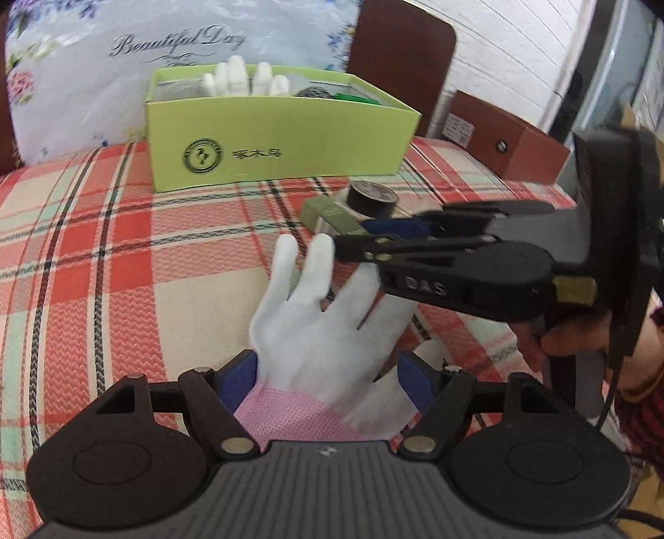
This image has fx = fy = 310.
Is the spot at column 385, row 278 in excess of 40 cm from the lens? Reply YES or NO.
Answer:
NO
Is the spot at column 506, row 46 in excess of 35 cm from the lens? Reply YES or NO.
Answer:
YES
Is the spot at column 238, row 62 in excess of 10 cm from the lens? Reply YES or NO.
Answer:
YES
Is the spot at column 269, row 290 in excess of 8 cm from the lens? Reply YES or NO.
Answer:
YES
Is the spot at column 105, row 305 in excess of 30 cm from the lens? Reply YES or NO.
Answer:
NO
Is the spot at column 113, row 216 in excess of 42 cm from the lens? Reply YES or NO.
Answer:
NO
